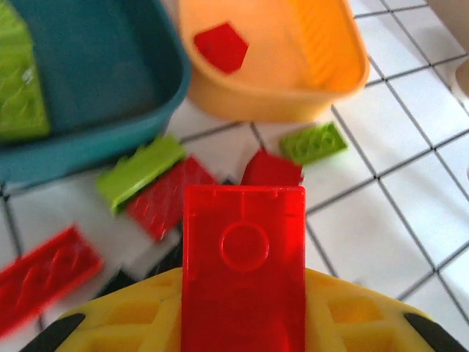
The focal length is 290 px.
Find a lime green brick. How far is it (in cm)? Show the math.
Pixel: (135, 171)
Endpoints: (104, 198), (174, 138)
Span in the image = √((174 - 104)² + (198 - 138)²) = 92 px
True span ≈ 6.3 cm
Distance = focal length · true span / span in the image = 290 · 6.3 / 92 = 19.9 cm
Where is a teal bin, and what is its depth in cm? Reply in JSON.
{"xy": [113, 64], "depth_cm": 25.1}
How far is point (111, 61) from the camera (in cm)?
25.1
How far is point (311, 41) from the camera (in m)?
0.317
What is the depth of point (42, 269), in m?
0.166
